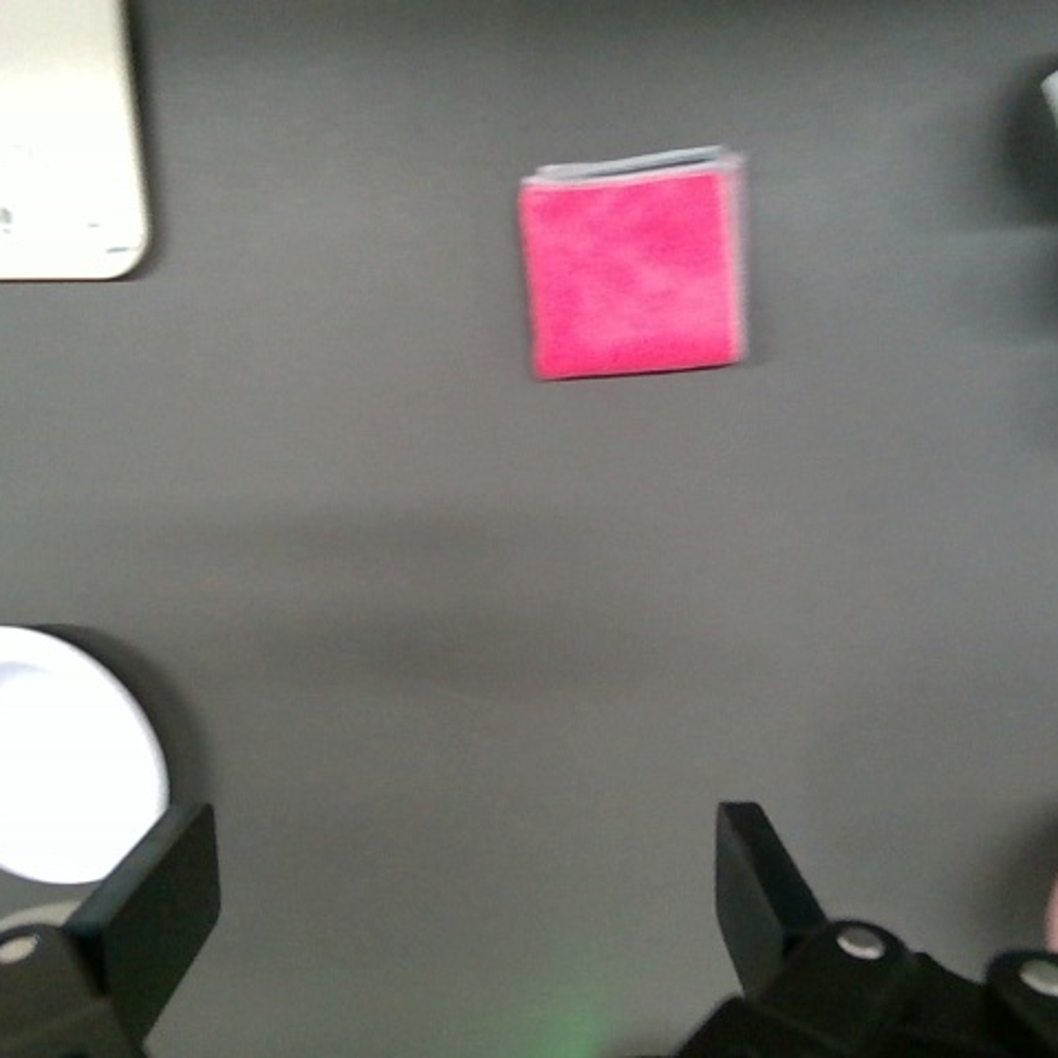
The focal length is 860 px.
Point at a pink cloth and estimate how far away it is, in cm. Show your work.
Location: (635, 263)
Edge pixels: (528, 277), (741, 259)
Apparent size = √((741 − 528)² + (277 − 259)²) = 214 px
Real size ≈ 12.3 cm
Depth = focal length × real size ÷ apparent size = 860 × 12.3 ÷ 214 = 49.4 cm
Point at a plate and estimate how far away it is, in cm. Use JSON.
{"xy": [31, 754], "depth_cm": 68.0}
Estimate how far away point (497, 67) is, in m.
0.492
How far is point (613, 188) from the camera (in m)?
0.485
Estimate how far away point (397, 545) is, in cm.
58.5
